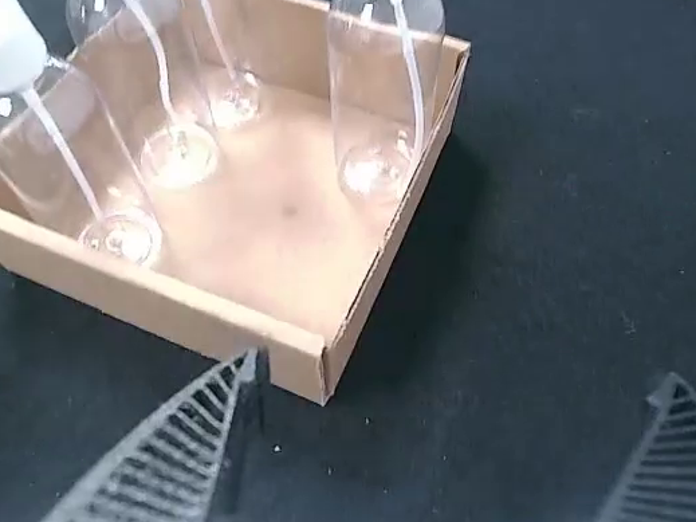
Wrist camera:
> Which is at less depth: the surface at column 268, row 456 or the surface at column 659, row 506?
The surface at column 659, row 506 is closer.
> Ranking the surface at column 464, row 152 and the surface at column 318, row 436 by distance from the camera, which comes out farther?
The surface at column 464, row 152 is the farther one.
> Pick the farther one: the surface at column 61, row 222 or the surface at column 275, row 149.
The surface at column 275, row 149 is the more distant one.
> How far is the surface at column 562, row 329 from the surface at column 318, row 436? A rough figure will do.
It comes to 4in.
